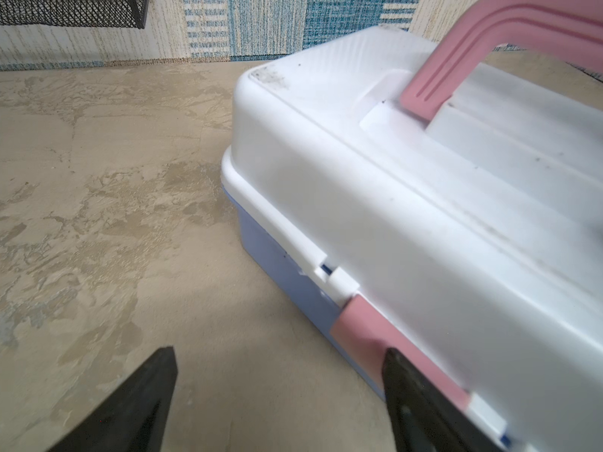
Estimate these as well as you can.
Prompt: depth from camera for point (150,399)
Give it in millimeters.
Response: 75

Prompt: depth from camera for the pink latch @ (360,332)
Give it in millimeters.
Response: 106

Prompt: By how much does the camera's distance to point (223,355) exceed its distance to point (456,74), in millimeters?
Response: 53

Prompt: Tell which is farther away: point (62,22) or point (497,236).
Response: point (62,22)

